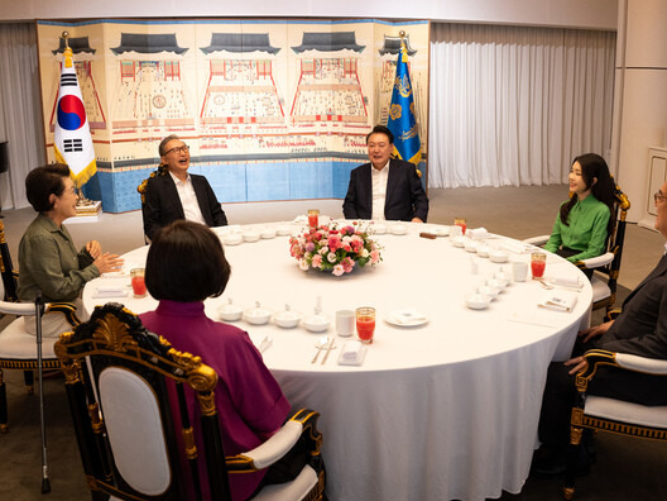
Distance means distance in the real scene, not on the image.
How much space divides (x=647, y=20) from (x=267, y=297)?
6.34 meters

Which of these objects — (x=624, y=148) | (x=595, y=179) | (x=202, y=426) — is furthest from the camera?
(x=624, y=148)

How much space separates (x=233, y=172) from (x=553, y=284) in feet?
21.1

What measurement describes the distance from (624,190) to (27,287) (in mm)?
6714

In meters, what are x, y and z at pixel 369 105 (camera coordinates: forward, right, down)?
(8.97, 0.46, -1.85)

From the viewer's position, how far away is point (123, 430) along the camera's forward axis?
1.92 m

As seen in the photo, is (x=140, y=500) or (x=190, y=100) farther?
(x=190, y=100)

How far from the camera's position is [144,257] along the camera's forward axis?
3935 millimetres

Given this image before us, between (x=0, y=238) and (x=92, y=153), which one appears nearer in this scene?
(x=0, y=238)

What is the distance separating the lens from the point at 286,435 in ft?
6.88

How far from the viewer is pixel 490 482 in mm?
2612

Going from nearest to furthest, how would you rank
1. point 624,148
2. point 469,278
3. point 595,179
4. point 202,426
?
point 202,426 < point 469,278 < point 595,179 < point 624,148

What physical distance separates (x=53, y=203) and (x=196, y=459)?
6.60 feet

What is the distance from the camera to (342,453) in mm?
2453

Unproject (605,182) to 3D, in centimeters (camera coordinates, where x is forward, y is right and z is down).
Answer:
(407, 160, -40)

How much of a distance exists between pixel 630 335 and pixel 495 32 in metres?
8.70

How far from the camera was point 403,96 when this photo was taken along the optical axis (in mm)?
8851

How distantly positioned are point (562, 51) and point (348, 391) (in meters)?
9.88

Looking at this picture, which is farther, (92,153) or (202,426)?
(92,153)

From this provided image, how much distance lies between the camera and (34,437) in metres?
3.47

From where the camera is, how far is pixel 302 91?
902 cm

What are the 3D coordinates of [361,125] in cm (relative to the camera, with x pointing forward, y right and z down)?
(902, 37, -160)

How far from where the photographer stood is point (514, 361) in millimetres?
2510
